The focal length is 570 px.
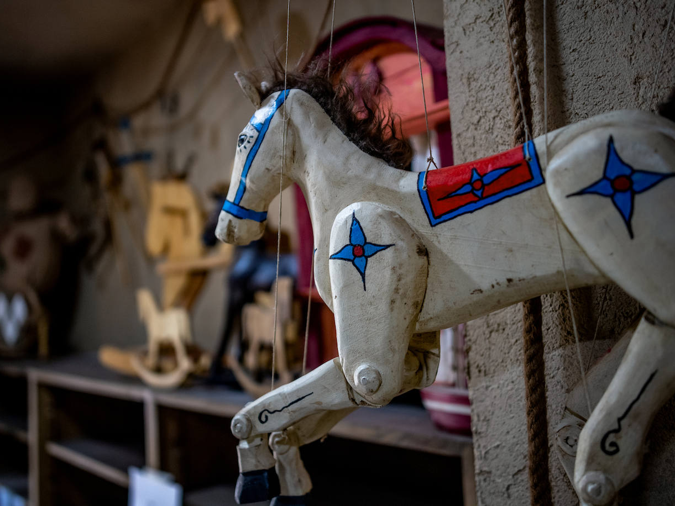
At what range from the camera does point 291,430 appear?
53cm

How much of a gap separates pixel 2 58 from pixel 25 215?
615 millimetres

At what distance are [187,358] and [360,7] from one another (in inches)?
35.3

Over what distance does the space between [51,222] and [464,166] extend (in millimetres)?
2236

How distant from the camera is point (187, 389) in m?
1.33

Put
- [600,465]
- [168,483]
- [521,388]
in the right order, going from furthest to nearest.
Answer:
1. [168,483]
2. [521,388]
3. [600,465]

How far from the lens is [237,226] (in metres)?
0.52

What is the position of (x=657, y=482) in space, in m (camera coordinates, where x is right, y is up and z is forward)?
(0.31, -0.22, 0.56)

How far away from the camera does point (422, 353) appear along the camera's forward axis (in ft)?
1.63

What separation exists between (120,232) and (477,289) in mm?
2001

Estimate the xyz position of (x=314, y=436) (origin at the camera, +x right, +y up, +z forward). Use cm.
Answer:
(-2, -18, 54)

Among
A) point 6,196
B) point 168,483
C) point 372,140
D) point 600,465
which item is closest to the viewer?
point 600,465

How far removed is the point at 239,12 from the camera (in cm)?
159

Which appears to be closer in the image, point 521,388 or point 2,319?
point 521,388

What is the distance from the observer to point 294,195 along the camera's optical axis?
1.25 meters

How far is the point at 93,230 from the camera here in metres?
2.40

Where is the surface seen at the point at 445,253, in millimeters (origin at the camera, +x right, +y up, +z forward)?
(84, -1, 440)

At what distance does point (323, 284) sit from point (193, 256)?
1214 mm

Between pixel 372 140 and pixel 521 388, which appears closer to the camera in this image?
pixel 372 140

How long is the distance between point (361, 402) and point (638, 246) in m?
0.24

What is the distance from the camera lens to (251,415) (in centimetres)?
50

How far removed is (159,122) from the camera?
1.99m

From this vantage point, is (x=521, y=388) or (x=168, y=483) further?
(x=168, y=483)
